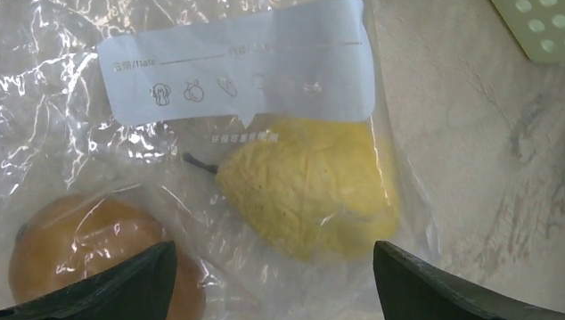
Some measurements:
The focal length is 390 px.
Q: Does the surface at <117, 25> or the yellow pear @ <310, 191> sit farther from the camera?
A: surface at <117, 25>
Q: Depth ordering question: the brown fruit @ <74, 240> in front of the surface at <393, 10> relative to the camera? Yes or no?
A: yes
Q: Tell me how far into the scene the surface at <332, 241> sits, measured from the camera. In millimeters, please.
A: 167
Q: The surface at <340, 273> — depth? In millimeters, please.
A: 241
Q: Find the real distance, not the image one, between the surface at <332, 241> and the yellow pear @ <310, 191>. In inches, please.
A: 1
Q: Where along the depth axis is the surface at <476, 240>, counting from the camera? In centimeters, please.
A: 26
